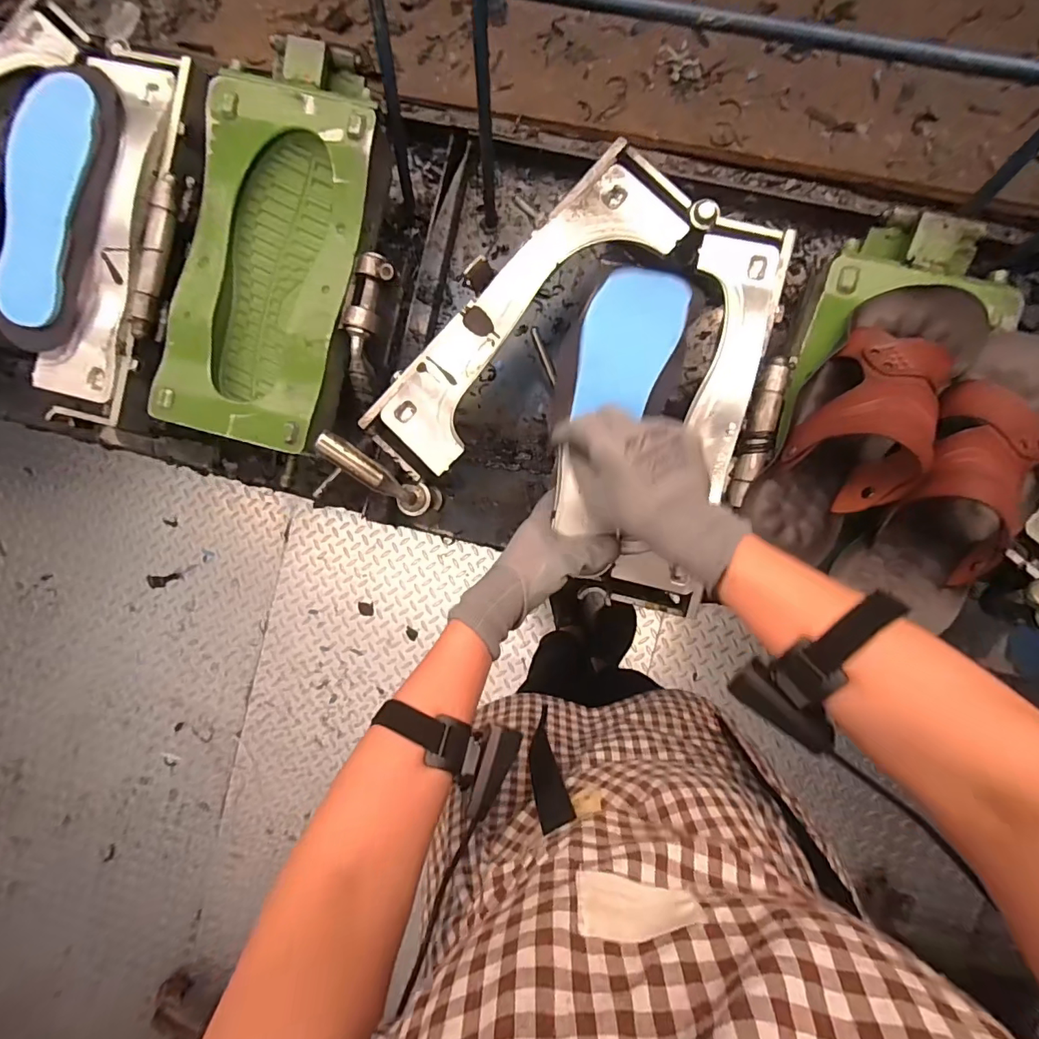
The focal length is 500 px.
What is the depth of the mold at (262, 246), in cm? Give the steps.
Endpoints: (317, 40), (240, 443)
Actual size ≈ 41.7 cm
Size in the image = √((317 - 240)² + (443 - 40)²) = 410 px
Depth = focal length · actual size / size in the image = 500 · 41.7 / 410 = 50.9 cm
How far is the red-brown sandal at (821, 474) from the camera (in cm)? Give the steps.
Endpoints: (951, 289), (766, 542)
Actual size ≈ 26.2 cm
Size in the image = √((951 - 766)² + (542 - 289)²) = 313 px
Depth = focal length · actual size / size in the image = 500 · 26.2 / 313 = 41.9 cm
